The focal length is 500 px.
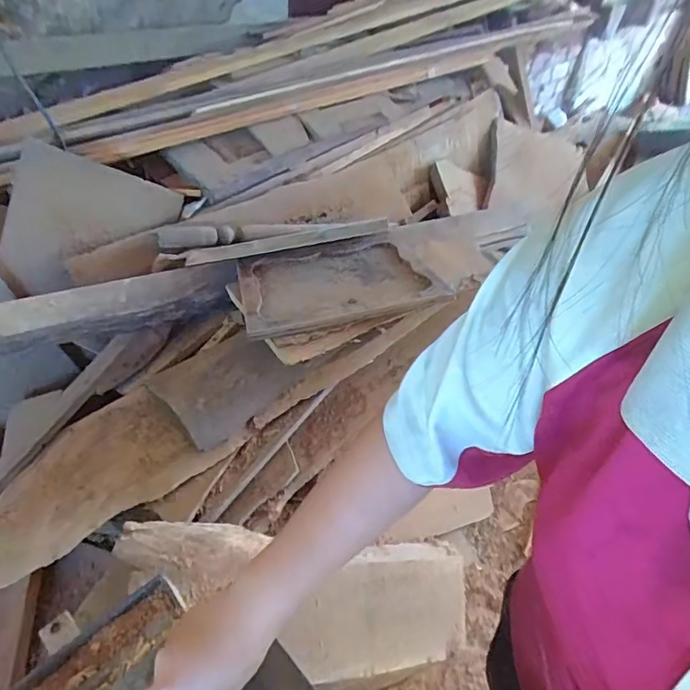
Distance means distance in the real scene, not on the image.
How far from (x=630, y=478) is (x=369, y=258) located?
94.5cm

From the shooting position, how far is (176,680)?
13.78 inches

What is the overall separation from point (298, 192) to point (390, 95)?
1.548 ft

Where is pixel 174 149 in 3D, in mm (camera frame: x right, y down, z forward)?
(-443, -508, 1292)

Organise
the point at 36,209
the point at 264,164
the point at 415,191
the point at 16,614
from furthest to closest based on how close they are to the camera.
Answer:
the point at 415,191 > the point at 264,164 > the point at 36,209 > the point at 16,614

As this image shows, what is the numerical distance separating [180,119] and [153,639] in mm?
1211

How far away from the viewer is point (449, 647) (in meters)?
1.07

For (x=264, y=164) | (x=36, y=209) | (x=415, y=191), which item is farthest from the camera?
(x=415, y=191)

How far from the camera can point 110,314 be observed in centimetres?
100.3

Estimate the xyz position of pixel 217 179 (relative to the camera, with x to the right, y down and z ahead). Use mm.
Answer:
(-329, -427, 1282)

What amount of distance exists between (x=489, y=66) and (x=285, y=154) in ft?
3.06

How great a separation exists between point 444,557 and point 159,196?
3.595ft

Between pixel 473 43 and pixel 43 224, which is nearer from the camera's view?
pixel 43 224

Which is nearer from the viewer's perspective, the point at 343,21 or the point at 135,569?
the point at 135,569

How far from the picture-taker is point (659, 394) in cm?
18.4

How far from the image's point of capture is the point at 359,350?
3.497ft

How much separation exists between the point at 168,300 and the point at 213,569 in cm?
54.4

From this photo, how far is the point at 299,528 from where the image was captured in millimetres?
393

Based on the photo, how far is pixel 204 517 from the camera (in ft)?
3.02

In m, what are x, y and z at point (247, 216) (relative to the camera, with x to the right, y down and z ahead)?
(-0.251, -0.329, 1.277)

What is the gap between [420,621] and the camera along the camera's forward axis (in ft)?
3.39

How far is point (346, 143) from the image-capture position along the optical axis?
1463mm

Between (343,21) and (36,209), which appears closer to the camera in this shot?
(36,209)
